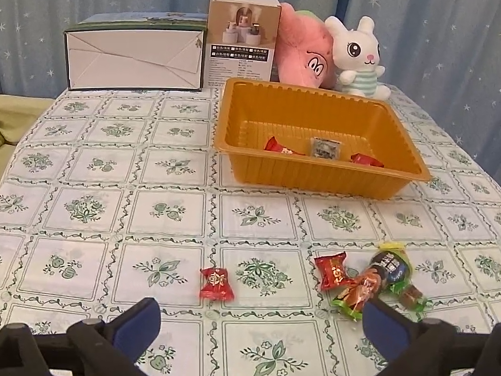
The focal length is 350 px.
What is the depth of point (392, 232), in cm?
40.7
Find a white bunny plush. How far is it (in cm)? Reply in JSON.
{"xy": [356, 48], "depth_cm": 60.6}
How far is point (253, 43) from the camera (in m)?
0.601
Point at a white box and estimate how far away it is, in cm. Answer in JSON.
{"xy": [118, 50], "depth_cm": 55.4}
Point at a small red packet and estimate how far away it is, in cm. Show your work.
Location: (218, 288)
Opposite edges: (216, 300), (218, 267)
Size in the image = √((218 - 216)² + (300 - 267)²) = 33 px
Physical size ≈ 2.9 cm
Depth = focal length × physical size / size in the image = 350 × 2.9 / 33 = 30.8 cm
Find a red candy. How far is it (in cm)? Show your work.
Location: (330, 265)
Opposite edges: (329, 255), (337, 287)
Size in the image = √((337 - 329)² + (287 - 255)²) = 33 px
Physical size ≈ 3.2 cm
Depth = focal length × physical size / size in the image = 350 × 3.2 / 33 = 33.9 cm
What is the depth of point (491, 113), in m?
0.864
